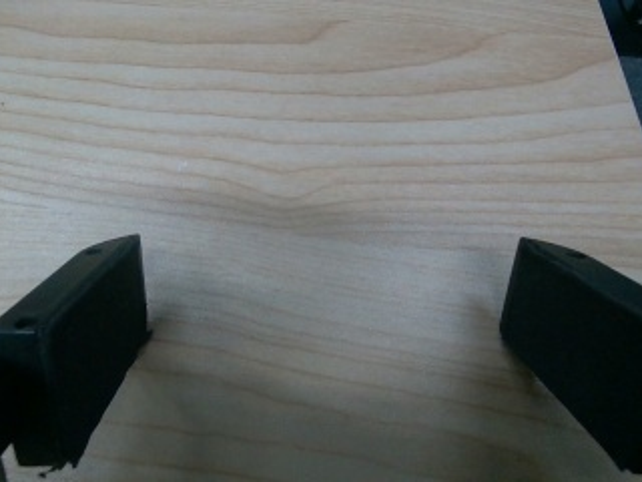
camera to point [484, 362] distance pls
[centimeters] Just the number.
10.0
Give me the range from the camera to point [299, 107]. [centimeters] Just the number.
13.1
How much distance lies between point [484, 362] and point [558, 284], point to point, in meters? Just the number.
0.029
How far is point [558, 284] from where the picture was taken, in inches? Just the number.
3.1
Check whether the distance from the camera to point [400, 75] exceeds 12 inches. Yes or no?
No.
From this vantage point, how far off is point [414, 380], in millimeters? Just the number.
97
